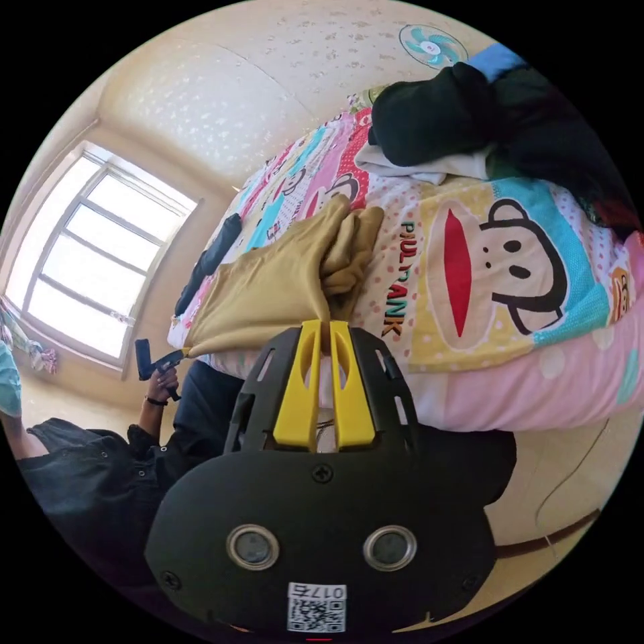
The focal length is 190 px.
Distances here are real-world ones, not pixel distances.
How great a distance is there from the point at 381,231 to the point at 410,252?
69mm

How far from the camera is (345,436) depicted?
60 mm

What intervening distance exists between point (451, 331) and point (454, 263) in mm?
83

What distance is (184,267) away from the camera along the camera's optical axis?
1581 millimetres

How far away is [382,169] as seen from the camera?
0.300 m

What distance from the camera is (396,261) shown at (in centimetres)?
23.1

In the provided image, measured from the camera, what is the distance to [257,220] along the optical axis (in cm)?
71.0

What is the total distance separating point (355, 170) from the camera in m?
0.400

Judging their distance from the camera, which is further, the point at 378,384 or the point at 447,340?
the point at 447,340

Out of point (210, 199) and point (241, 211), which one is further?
point (210, 199)

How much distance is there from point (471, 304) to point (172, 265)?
2.251 meters

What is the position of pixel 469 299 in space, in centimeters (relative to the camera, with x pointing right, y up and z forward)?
(15.7, 3.0, 16.3)

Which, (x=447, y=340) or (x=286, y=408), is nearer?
(x=286, y=408)

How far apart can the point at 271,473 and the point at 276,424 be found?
0.020m

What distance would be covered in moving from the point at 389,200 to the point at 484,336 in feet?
0.918

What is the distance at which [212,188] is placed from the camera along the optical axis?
1.668 m

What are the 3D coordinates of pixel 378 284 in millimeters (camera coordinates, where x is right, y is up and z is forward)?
(73, 58, 236)

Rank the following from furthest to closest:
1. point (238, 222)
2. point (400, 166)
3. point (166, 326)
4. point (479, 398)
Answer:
point (166, 326), point (238, 222), point (400, 166), point (479, 398)

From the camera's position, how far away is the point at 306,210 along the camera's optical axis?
473mm

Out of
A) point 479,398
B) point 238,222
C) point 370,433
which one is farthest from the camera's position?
point 238,222

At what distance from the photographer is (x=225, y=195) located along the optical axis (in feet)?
5.849

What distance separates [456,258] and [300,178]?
727 millimetres

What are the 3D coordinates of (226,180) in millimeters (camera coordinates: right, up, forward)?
(-1107, 1708, 1604)
